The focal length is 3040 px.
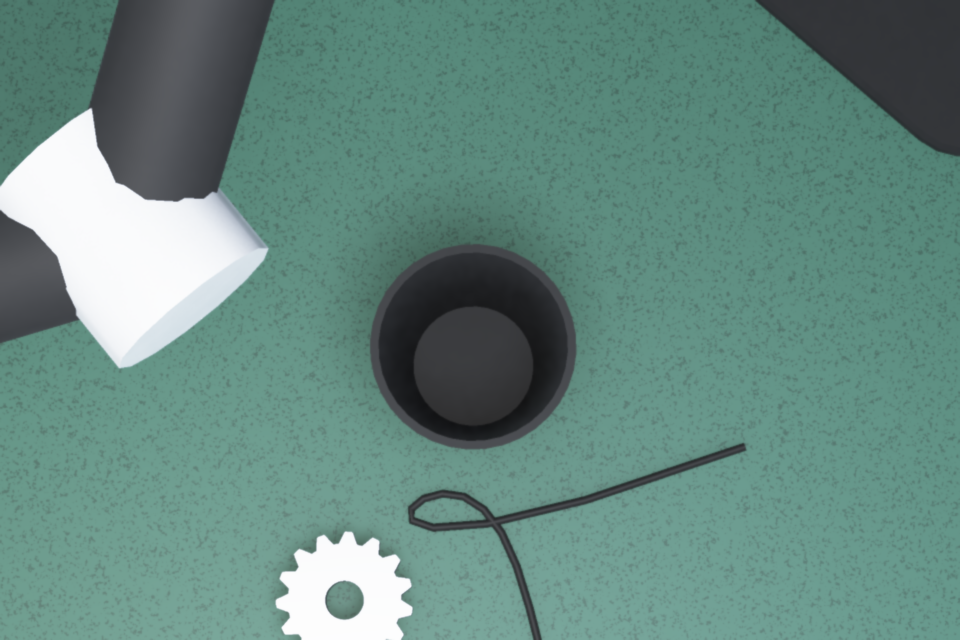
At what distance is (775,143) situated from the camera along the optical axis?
3.742 feet

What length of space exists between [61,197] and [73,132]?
0.019m

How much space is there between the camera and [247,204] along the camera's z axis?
1.138 m

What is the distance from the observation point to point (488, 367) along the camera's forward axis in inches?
44.38

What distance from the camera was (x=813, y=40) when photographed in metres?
1.135

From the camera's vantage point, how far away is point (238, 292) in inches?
44.65

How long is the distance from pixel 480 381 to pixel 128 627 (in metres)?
0.158

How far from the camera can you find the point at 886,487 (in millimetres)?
1127

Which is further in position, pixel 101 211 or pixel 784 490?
pixel 784 490

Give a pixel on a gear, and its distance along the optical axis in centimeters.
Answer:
(336, 571), 110.6 centimeters

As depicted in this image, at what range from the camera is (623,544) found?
3.688 ft

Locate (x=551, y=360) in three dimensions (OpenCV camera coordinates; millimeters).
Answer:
(26, 14, 1088)

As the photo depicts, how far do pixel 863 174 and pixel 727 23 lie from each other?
7.7 centimetres

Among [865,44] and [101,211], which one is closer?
[101,211]

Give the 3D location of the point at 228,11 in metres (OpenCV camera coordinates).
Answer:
(-0.070, -0.086, 0.844)

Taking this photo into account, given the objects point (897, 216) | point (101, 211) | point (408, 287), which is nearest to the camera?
point (101, 211)

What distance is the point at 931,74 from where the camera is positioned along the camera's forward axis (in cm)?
113.3

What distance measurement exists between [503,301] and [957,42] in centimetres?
19.7
